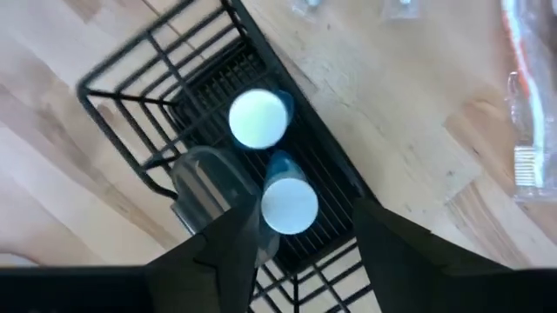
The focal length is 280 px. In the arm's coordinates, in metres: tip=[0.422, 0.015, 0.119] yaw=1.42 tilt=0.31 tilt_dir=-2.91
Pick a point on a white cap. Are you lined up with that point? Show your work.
White cap: pixel (289, 201)
Where the gripper would land: (307, 207)
Offset right in the image ≈ -0.007 m
Offset up in the image ≈ 0.003 m
Image right, in the arm's axes = (cos(yaw), sin(yaw)) = (cos(1.42), sin(1.42)) = (0.150, 0.989)
Image up, in the arm's axes = (-sin(yaw), cos(yaw)) = (-0.989, 0.150)
Move = offset right * image right + offset up * image up = -0.007 * (0.150, 0.989) + 0.003 * (-0.989, 0.150) = (-0.004, -0.006) m
Goal = tip + move = (0.422, 0.015) + (-0.004, -0.006) = (0.418, 0.009) m
Length of the move = sqrt((-0.004)^2 + (-0.006)^2) = 0.007 m
Lined up (within 0.02 m)? 0.007 < 0.02, so yes
